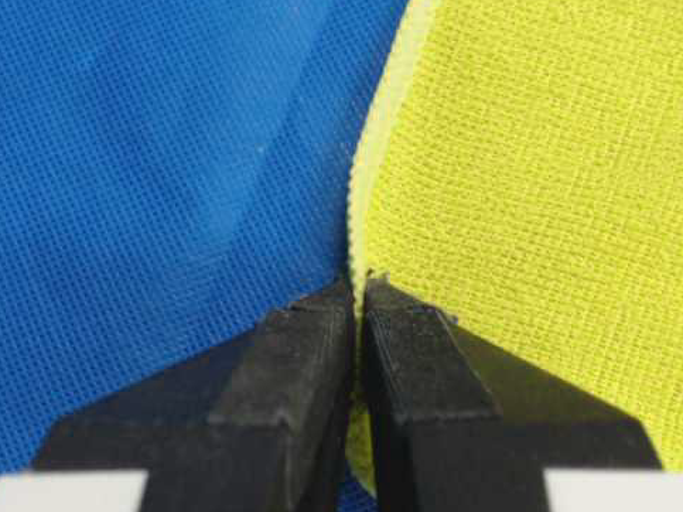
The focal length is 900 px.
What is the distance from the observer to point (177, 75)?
5.89 inches

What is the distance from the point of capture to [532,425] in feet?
0.261

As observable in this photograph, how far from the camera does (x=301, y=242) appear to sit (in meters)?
0.152

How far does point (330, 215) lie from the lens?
0.533 ft

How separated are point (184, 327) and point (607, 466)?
0.284ft

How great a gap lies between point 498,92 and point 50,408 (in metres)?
0.095

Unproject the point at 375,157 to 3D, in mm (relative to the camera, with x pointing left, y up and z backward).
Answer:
(-6, 18, -164)

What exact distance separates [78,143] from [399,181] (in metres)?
0.056

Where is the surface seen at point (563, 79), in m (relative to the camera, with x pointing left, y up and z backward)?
(-0.041, 0.032, -0.165)

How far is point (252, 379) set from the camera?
0.094m

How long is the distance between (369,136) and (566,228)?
0.127 feet

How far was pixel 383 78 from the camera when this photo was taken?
0.165 meters

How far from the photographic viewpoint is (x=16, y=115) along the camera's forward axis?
0.491 feet

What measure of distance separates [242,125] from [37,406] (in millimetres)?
55

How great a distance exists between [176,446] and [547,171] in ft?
0.343

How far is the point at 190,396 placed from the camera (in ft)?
0.289

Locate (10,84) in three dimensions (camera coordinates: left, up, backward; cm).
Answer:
(5.5, 2.9, -15.1)

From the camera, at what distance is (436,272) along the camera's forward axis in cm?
16.1
